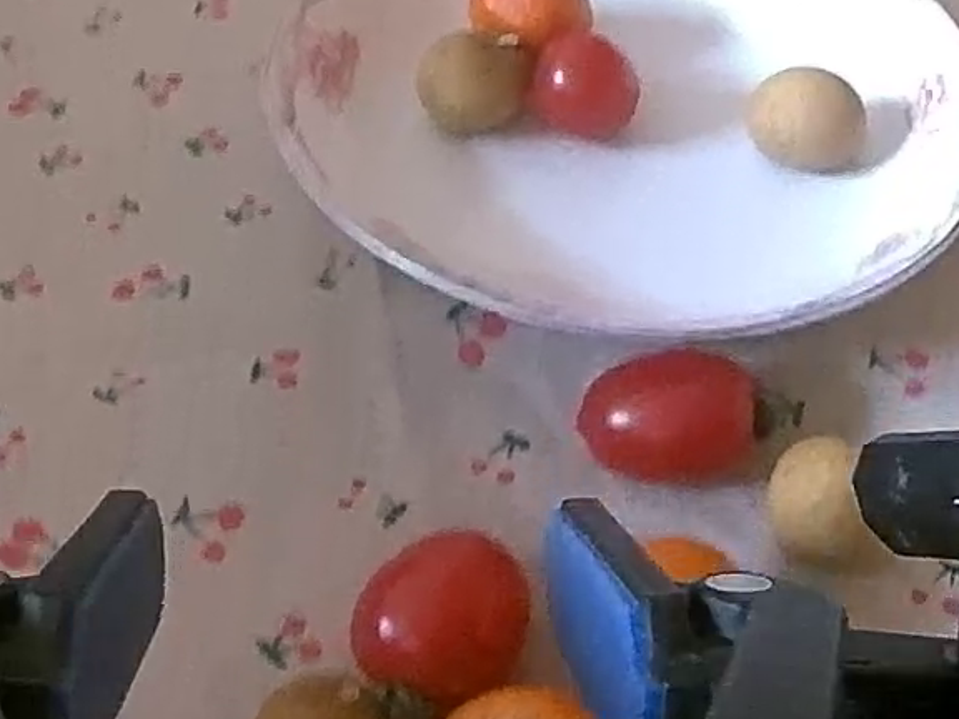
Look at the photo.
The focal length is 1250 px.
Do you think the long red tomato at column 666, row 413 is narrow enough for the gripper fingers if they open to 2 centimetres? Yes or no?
No
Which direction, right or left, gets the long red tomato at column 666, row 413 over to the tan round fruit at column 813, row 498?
Right
